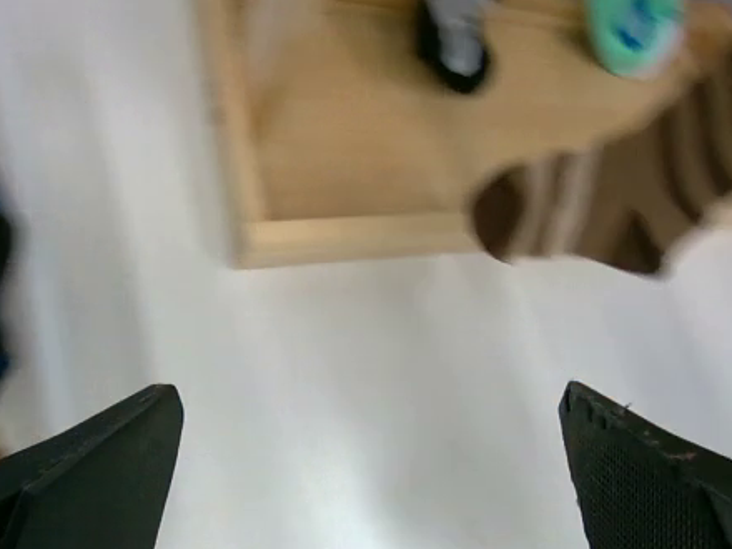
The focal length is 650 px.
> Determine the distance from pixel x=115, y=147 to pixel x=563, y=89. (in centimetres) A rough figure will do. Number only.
42
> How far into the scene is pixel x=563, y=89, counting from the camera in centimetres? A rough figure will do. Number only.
65
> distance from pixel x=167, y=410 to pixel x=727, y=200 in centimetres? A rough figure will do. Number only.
29
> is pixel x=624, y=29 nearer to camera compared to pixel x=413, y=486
no
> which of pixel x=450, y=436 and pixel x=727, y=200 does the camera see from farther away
pixel x=450, y=436
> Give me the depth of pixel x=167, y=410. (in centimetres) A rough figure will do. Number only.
14
